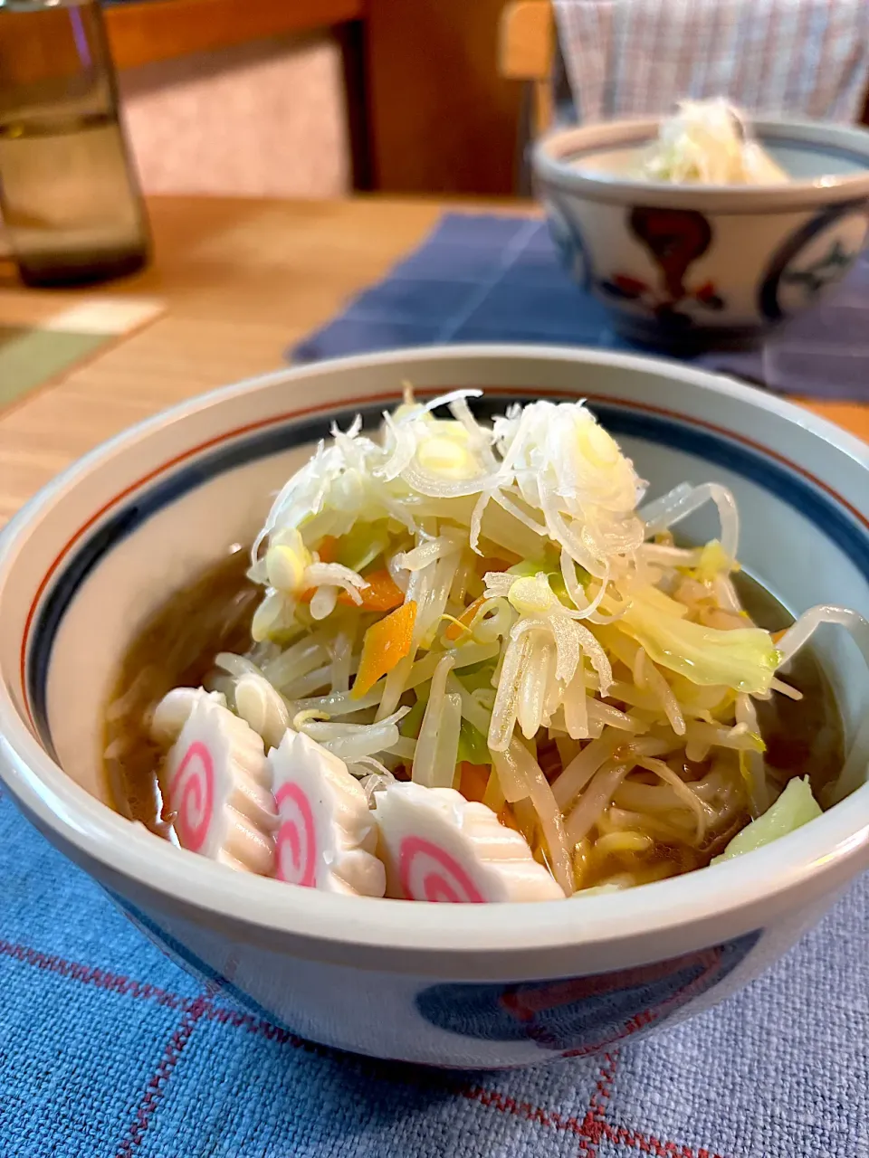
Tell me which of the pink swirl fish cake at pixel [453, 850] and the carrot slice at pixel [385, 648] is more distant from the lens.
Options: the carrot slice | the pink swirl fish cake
the carrot slice
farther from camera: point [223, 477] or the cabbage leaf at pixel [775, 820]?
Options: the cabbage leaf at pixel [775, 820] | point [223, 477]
point [223, 477]
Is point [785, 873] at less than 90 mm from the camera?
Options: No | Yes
No
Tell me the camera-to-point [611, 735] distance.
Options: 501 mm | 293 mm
293 mm
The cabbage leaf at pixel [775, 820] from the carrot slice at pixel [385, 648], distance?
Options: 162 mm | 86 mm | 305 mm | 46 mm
86 mm
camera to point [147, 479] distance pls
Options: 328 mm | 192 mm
328 mm
